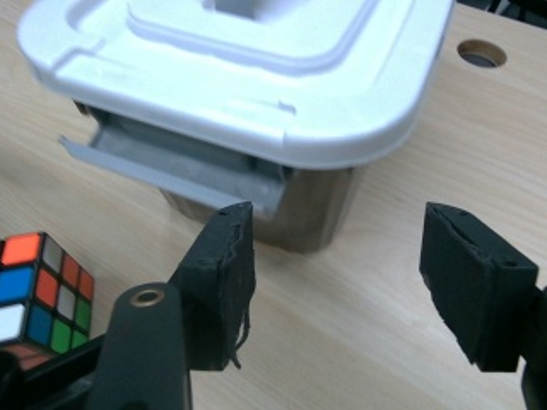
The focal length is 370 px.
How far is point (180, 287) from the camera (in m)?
0.07
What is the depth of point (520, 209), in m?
0.27
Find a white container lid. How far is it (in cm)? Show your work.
Pixel: (291, 84)
Endpoints: (45, 84), (426, 84)
Size in pixels = 426 - 45 = 381 px
Real size ≈ 14.4 cm
Depth = focal length * real size / size in pixels = 370 * 14.4 / 381 = 14.0 cm
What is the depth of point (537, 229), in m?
0.26
